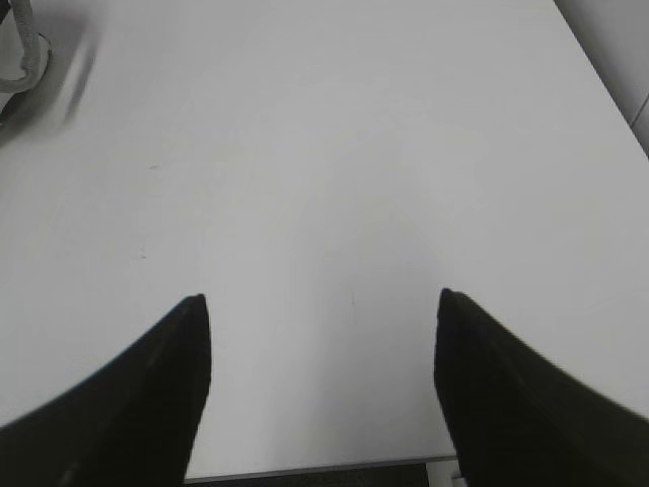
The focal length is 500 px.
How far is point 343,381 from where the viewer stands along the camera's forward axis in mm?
337

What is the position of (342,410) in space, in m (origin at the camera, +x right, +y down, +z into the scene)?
(0.010, 0.121, 0.326)

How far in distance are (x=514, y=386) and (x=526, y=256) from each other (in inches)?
12.87

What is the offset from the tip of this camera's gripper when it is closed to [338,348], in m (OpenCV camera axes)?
(0.009, 0.062, 0.229)

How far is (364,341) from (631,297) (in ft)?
0.633

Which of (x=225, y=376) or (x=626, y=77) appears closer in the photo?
(x=225, y=376)

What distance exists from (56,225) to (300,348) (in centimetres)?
24.1

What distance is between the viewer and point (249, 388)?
1.110ft

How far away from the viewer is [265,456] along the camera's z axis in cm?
31.3

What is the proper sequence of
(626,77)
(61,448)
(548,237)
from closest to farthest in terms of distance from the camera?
(61,448) < (548,237) < (626,77)

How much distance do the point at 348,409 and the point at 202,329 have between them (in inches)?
9.41

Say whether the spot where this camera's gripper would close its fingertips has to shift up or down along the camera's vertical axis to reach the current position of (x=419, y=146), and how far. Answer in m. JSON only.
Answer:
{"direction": "up", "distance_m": 0.097}

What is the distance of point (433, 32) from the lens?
0.554 m

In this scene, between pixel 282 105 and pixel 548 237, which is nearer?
pixel 548 237

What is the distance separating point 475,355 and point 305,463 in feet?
0.818

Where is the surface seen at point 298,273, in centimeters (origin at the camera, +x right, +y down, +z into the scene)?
(-2.2, 3.8, 38.7)

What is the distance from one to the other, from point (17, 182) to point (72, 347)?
0.189 meters

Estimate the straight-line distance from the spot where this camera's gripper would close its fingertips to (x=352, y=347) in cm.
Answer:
23.8

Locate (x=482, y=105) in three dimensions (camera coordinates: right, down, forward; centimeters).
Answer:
(15.0, -11.6, 48.1)

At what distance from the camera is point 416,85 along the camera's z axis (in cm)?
50.4

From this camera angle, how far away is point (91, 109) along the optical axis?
51.3 centimetres

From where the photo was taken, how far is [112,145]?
481 mm

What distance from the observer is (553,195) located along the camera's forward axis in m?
0.414

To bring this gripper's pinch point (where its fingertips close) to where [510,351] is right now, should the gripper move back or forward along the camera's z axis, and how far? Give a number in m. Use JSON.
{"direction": "back", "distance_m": 0.030}

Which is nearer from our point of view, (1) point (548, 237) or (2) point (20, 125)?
(1) point (548, 237)

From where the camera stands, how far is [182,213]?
0.428 meters

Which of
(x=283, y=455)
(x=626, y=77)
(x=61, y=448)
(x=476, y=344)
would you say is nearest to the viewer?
(x=61, y=448)
